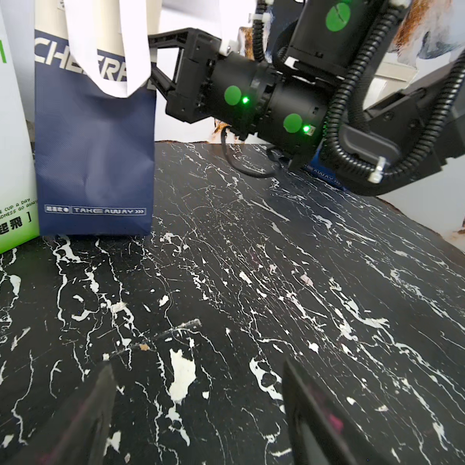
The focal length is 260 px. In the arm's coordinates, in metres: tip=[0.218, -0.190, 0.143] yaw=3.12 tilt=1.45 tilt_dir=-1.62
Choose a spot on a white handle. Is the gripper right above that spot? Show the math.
White handle: at (83, 23)
Where the gripper would land: below the picture
Error right in the picture ≈ -0.115 m
Error up in the picture ≈ 0.205 m
Picture right, in the arm's axes = (cos(yaw), sin(yaw)) = (cos(3.12), sin(3.12)) = (-1.000, 0.022)
Picture up, in the arm's axes = (-sin(yaw), cos(yaw)) = (-0.022, -1.000)
Move = error right * picture right + error up * picture up = -0.115 * (-1.000, 0.022) + 0.205 * (-0.022, -1.000) = (0.110, -0.208) m
Target = tip + move = (0.218, -0.190) + (0.110, -0.208) = (0.328, -0.398) m
Distance to move = sqrt(0.110^2 + (-0.208)^2) = 0.235 m
Lined up (within 0.02 m)? 0.235 >= 0.02, so no
